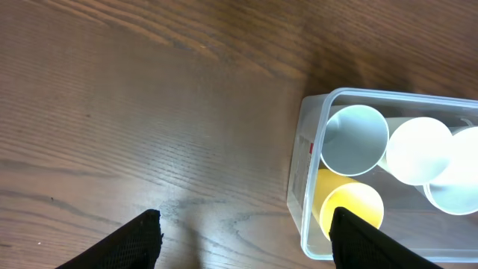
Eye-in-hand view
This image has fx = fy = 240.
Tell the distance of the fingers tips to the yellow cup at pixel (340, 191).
~21 centimeters
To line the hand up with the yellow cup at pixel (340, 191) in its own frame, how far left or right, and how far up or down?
11 centimeters right, 10 centimeters down
